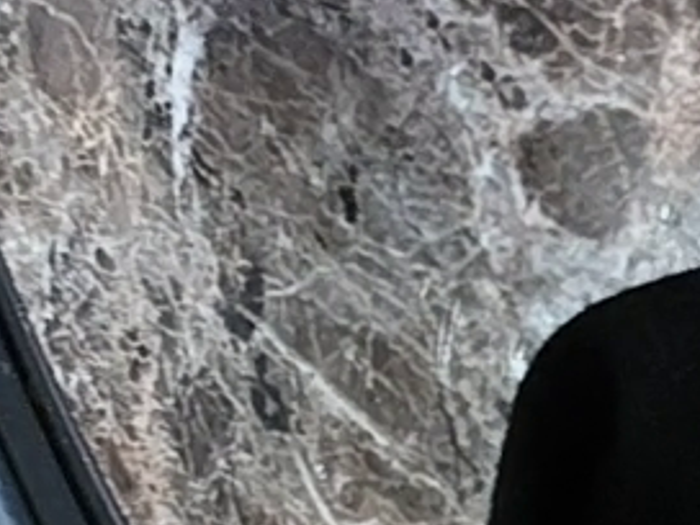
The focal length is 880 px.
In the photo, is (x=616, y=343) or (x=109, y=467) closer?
(x=616, y=343)

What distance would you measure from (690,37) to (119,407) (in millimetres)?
133

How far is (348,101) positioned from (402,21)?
0.01 metres

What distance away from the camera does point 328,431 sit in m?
0.13

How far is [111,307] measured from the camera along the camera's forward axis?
17.4cm

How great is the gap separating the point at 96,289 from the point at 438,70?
9.6 cm

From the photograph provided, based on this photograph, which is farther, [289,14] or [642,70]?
[289,14]

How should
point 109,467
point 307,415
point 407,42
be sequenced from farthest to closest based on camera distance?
point 109,467 → point 307,415 → point 407,42

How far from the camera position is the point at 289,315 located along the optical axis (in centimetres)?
13.7

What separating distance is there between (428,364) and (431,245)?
0.053 feet

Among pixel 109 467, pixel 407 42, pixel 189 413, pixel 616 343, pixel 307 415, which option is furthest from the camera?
pixel 109 467

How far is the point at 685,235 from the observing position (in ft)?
0.30

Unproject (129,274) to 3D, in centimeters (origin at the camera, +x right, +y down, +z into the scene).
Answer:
(-4.3, 0.2, 16.8)

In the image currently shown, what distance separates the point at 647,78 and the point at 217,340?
3.43 inches

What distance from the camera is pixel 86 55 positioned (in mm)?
173

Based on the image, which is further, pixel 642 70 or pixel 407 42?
pixel 407 42

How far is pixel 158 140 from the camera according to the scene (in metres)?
0.16

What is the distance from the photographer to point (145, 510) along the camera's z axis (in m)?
0.18

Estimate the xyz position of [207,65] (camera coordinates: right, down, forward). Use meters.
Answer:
(-0.025, -0.033, 0.146)

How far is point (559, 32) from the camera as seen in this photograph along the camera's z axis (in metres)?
0.10

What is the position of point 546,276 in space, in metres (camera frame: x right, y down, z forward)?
(0.024, 0.002, 0.105)

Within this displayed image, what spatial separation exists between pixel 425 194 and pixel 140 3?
0.250 ft

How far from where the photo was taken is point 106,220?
172 millimetres
